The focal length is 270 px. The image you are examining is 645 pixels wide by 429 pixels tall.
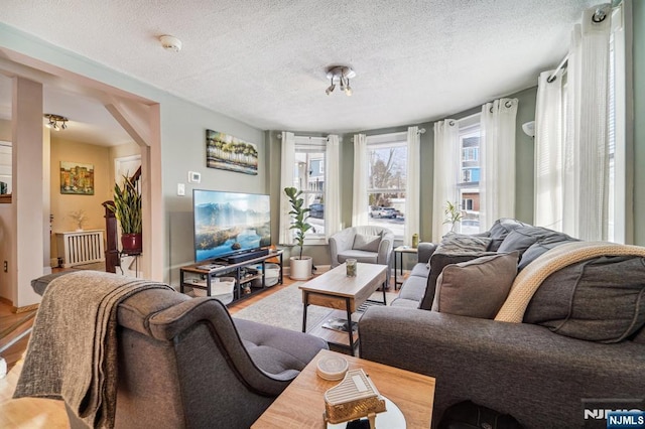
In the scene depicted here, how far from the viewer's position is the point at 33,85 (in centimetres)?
280

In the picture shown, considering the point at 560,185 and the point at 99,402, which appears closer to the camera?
the point at 99,402

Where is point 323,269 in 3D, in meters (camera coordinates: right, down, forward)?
(0.01, 0.95, 4.59)

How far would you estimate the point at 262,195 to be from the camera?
388 centimetres

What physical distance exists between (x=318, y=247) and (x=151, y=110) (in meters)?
3.06

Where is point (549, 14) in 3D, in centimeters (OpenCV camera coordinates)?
(152, -134, 178)

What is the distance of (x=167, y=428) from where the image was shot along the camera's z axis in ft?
2.35

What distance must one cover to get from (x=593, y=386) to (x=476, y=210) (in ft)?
10.5

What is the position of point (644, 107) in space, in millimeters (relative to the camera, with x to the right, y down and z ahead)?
(1728, -576, 1430)

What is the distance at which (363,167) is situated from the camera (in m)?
4.49

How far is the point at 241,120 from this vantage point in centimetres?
399

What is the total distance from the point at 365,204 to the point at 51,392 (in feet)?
13.4

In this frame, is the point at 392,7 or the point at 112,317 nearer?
the point at 112,317

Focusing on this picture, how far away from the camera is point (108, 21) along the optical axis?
179 centimetres

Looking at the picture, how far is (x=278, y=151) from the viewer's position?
4.61 meters

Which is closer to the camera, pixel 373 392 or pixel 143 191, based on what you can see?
pixel 373 392

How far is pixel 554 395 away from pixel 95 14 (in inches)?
119

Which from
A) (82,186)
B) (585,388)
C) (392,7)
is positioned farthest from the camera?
(82,186)

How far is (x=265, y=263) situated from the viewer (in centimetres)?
383

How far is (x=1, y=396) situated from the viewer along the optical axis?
157 centimetres

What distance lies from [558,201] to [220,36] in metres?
3.05

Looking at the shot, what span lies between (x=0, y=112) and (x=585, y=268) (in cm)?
602

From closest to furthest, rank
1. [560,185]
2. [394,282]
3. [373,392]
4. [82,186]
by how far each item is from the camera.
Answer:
[373,392] < [560,185] < [394,282] < [82,186]
